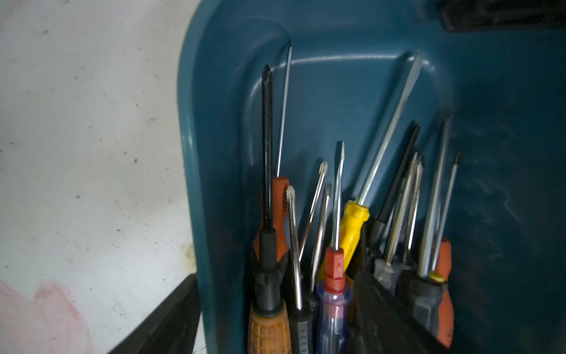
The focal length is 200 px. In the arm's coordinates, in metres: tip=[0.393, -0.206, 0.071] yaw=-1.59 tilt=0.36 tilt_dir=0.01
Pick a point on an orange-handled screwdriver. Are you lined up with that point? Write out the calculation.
Orange-handled screwdriver: pixel (268, 331)
Where the gripper would land: (280, 236)
Gap right in the picture ≈ -0.005 m
Gap up in the picture ≈ -0.015 m
Picture right, in the arm's axes = (cos(yaw), sin(yaw)) = (cos(-1.59), sin(-1.59)) = (-0.019, -1.000)
Picture up, in the arm's axes = (-sin(yaw), cos(yaw)) = (1.000, -0.019)
Move = gap right × picture right + gap up × picture up = -0.005 × (-0.019, -1.000) + (-0.015) × (1.000, -0.019) = (-0.015, 0.005) m
New position = tip + move = (0.393, -0.206) + (-0.015, 0.005) = (0.378, -0.201) m
Length of the move = √((-0.015)² + 0.005²) = 0.016 m
Lined up (within 0.02 m)? 0.016 < 0.02, so yes
